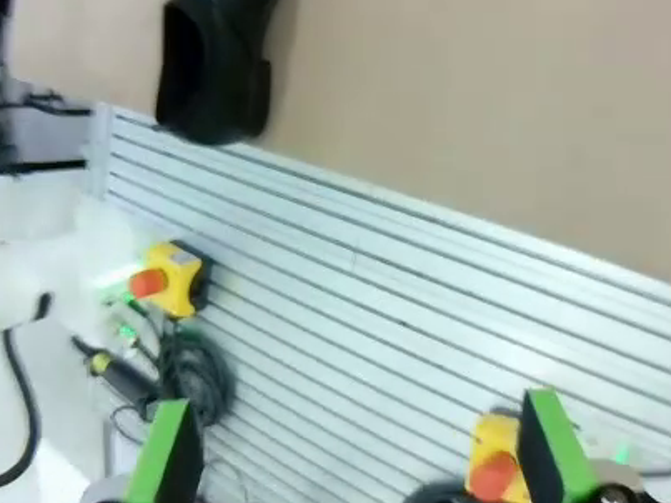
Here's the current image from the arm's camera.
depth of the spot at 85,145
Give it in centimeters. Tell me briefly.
Close to 216.8 centimeters.
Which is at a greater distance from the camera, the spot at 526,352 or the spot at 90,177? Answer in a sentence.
The spot at 90,177, it's more distant.
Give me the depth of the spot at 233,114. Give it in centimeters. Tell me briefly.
49.2 centimeters from the camera.
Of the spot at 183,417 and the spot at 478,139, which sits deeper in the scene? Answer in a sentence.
That's the spot at 478,139.
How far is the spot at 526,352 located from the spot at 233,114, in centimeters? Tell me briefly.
Somewhere around 35.8 centimeters.
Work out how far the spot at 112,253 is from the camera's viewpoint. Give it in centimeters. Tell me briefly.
83.2 centimeters, roughly.
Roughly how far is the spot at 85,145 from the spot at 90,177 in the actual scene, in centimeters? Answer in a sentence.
The distance is about 137.3 centimeters.
